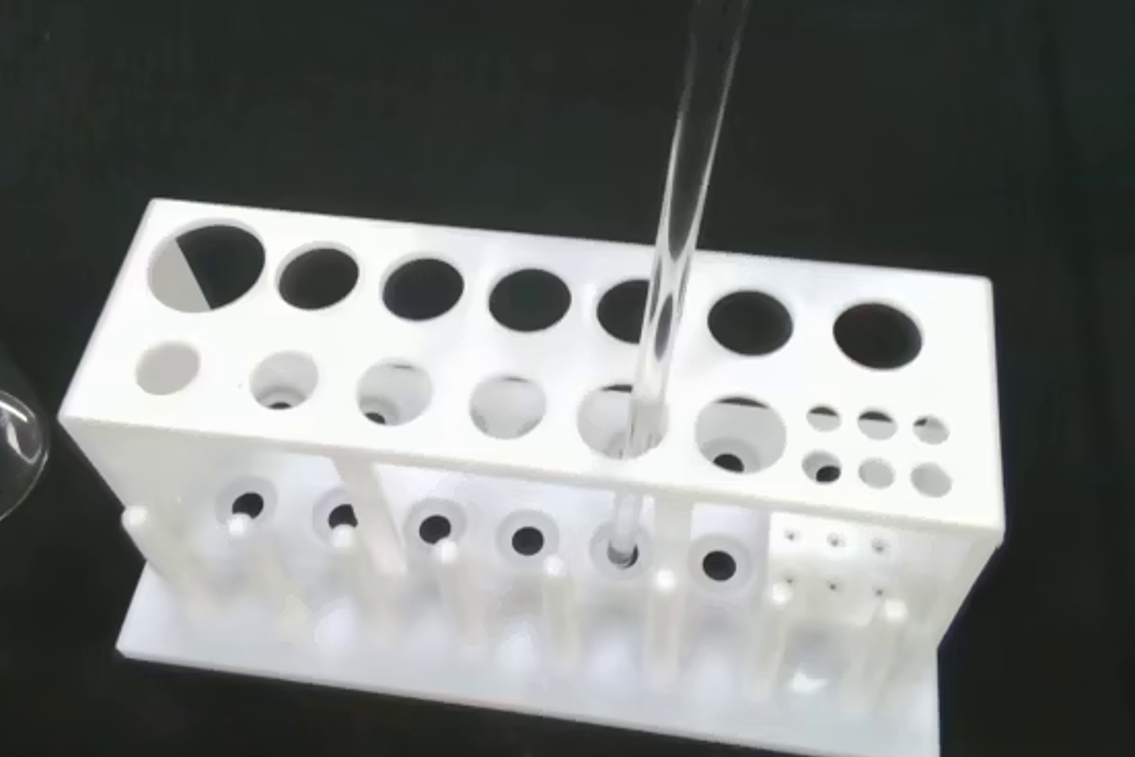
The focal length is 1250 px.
How wide does the white test tube rack near (367, 494) measure? (in centimetres) Format: JSON
=> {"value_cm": 13.1}
i need the depth for the white test tube rack near (367, 494)
(in centimetres) Format: JSON
=> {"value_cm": 32.4}
Measure longest side of the white test tube rack near (367, 494). (in centimetres) Format: JSON
=> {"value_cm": 22.5}
